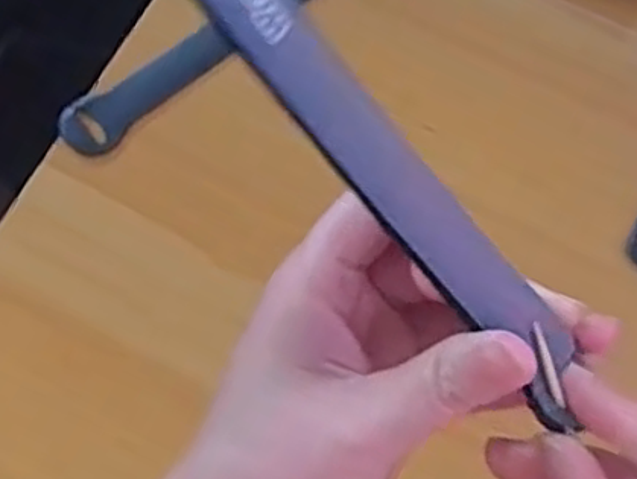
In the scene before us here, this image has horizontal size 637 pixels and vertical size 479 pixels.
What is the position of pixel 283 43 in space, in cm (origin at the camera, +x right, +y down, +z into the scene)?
(-0.8, -4.6, 21.9)

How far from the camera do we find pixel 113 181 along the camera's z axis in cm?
42.5

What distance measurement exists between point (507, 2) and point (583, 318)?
21.0cm

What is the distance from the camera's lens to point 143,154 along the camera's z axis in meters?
0.425

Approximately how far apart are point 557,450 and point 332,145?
3.98 inches

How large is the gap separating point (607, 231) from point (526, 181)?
4.1 cm

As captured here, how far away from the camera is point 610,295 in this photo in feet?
1.232

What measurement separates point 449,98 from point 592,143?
6.6cm

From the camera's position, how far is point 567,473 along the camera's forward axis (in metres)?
0.243

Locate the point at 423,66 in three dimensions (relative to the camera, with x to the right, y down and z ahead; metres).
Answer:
(0.047, -0.077, 0.406)

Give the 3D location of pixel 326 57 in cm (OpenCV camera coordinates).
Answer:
(0.2, -4.4, 22.5)

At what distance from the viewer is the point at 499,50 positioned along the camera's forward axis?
413 mm

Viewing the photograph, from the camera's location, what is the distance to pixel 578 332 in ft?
0.850

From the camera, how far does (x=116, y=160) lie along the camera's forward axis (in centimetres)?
42.4

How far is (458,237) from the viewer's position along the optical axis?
0.241 meters

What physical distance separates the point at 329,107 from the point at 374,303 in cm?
7.3

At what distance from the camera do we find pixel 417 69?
405 millimetres
